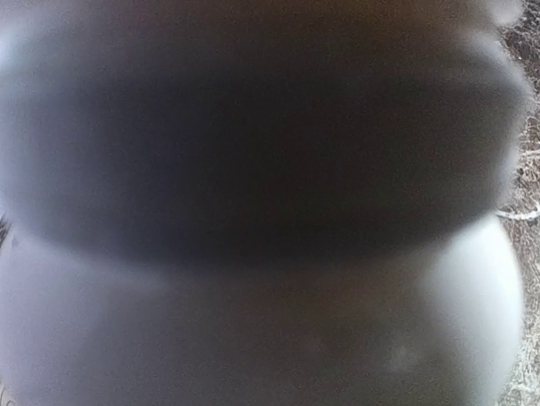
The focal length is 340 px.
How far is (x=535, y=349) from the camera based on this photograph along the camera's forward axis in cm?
14.9

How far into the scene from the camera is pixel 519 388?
0.143 meters

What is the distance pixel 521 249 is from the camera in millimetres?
178

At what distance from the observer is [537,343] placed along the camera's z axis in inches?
5.90

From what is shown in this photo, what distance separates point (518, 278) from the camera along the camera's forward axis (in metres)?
0.171

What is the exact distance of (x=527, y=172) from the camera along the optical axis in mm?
197

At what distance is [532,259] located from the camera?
17.3 cm

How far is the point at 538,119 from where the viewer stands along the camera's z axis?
0.686 feet
